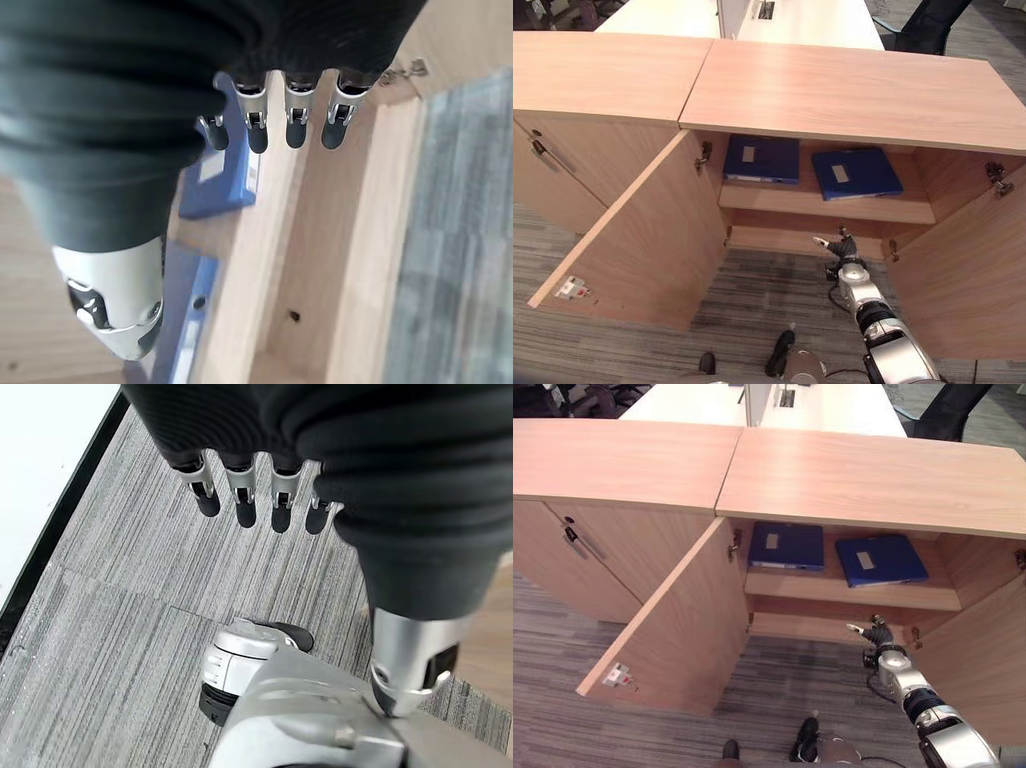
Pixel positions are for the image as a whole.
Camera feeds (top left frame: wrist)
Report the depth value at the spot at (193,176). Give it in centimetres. ~54.8 centimetres
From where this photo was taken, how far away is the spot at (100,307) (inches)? ~2.7 inches
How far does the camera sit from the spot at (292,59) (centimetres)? ~7.4 centimetres
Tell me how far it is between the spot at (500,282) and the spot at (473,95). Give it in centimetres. ~43.5 centimetres
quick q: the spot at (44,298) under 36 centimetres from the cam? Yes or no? No
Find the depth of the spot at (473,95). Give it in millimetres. ~604 millimetres
